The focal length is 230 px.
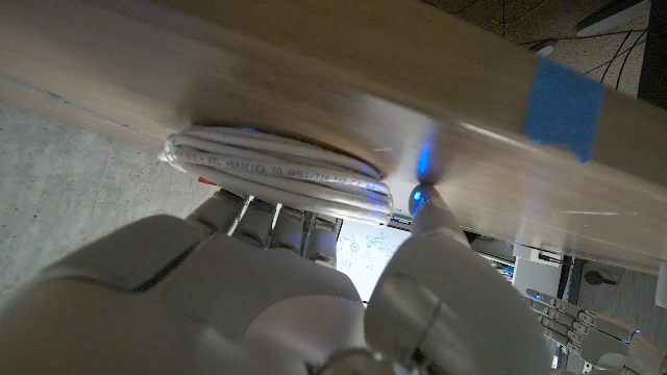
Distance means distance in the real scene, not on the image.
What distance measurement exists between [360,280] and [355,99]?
2527 mm

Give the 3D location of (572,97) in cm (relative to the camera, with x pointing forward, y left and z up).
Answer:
(6.4, -6.8, 2.5)

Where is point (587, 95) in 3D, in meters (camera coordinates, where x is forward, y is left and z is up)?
(0.065, -0.073, 0.025)

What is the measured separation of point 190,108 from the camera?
111 mm

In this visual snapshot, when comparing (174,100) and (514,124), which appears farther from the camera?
(174,100)

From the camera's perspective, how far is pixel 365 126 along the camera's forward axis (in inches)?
3.06

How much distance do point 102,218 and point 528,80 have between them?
75.6 centimetres

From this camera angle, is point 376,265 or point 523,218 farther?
point 376,265

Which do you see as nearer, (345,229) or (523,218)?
(523,218)

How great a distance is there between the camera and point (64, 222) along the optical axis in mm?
443

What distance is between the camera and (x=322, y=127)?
0.089 meters

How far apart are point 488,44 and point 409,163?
5.1 cm

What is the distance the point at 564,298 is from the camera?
75.37 inches

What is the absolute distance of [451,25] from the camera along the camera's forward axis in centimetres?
5.9

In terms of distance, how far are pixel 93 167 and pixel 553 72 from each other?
2.279 ft

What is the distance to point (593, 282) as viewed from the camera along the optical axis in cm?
171.8

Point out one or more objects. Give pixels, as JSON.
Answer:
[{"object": "coil", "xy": [282, 168]}]

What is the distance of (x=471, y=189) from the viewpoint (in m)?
0.132
